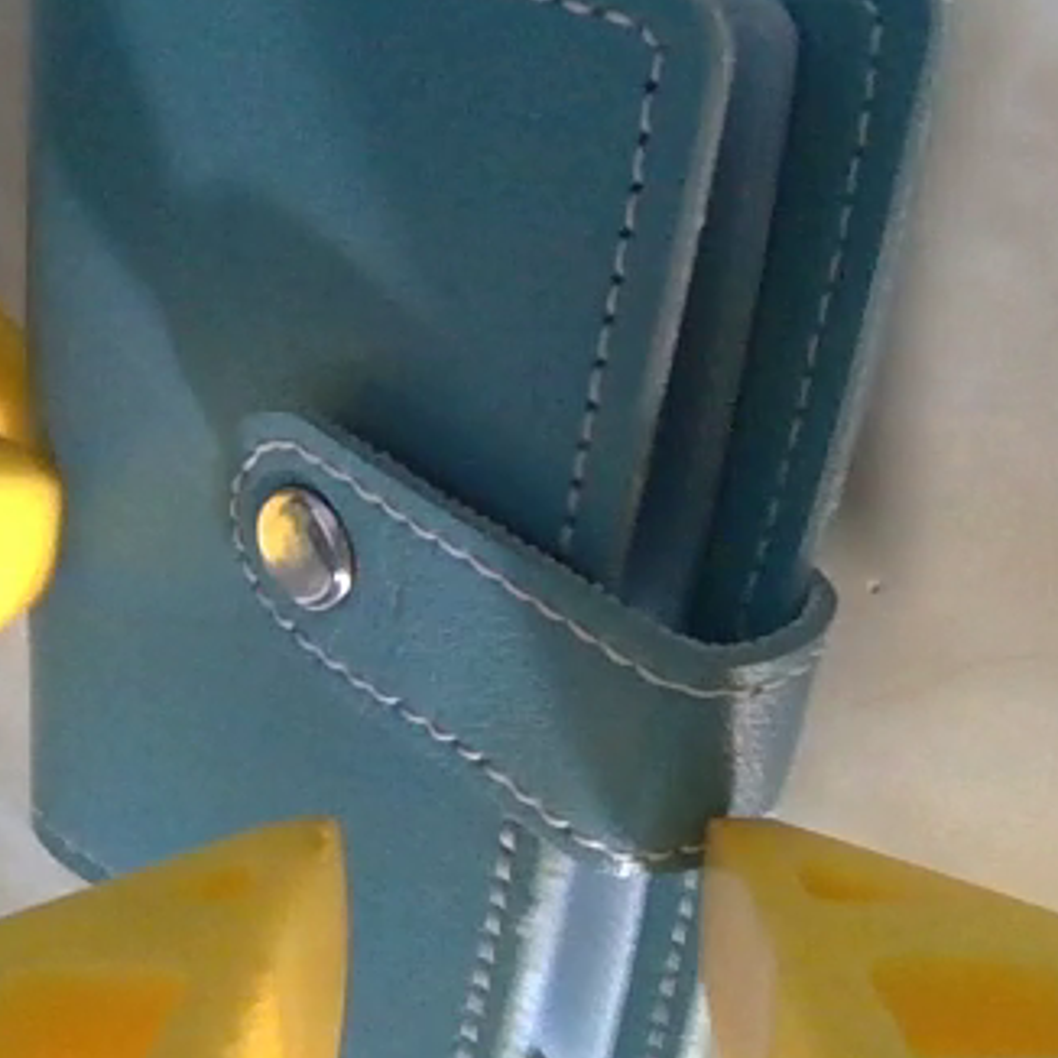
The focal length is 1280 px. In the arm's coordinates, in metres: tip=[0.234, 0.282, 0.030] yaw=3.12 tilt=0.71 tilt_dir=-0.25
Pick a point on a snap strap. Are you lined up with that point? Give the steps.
Snap strap: at (452, 598)
Spot straight below the gripper: (546, 865)
Gap right in the picture ≈ -0.006 m
Gap up in the picture ≈ 0.020 m
Picture right, in the arm's axes = (cos(yaw), sin(yaw)) = (cos(3.12), sin(3.12)) = (-1.000, 0.022)
Picture up, in the arm's axes = (-sin(yaw), cos(yaw)) = (-0.022, -1.000)
Move = gap right × picture right + gap up × picture up = -0.006 × (-1.000, 0.022) + 0.020 × (-0.022, -1.000) = (0.006, -0.020) m
New position = tip + move = (0.234, 0.282) + (0.006, -0.020) = (0.240, 0.262) m
Distance to move = √(0.006² + (-0.020)²) = 0.021 m
Lined up (within 0.02 m)? 0.021 ≥ 0.02, so no
